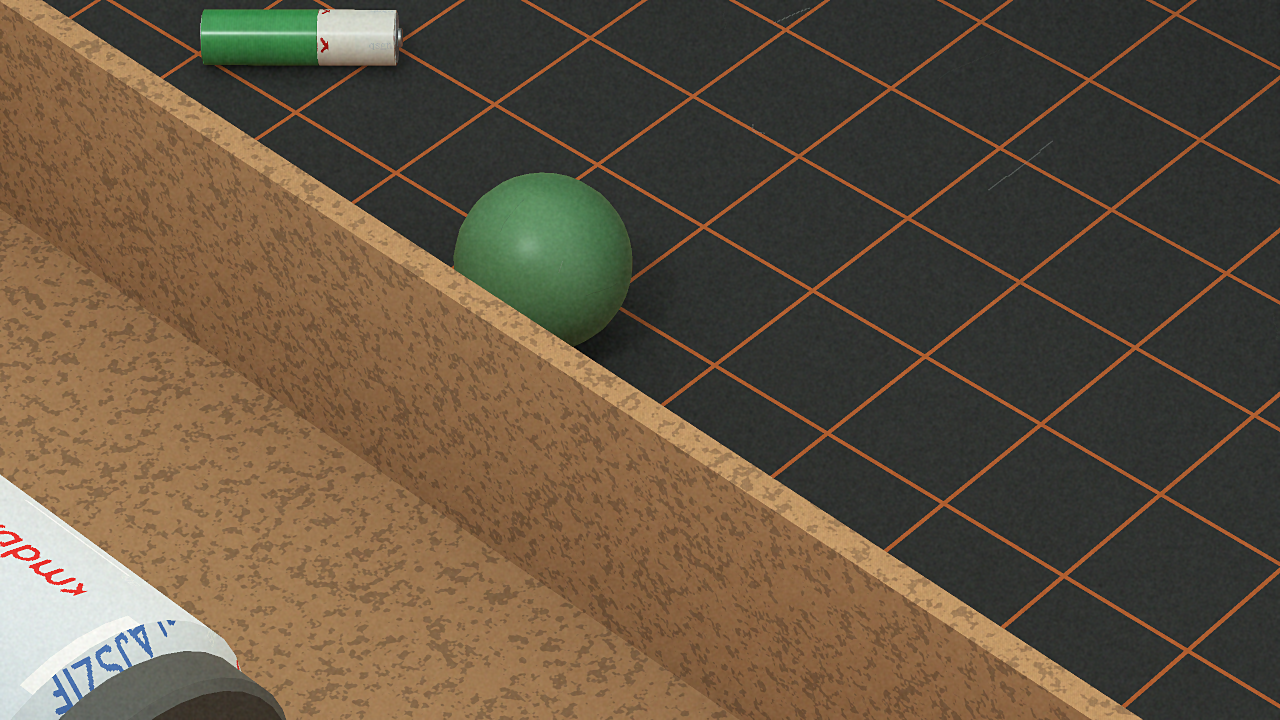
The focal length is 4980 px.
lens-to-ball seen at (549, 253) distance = 1.17m
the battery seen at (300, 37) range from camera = 1.27m
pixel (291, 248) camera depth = 1.14m
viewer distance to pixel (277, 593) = 1.14m
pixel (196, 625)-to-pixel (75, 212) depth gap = 0.18m
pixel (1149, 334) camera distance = 1.20m
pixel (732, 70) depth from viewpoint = 1.28m
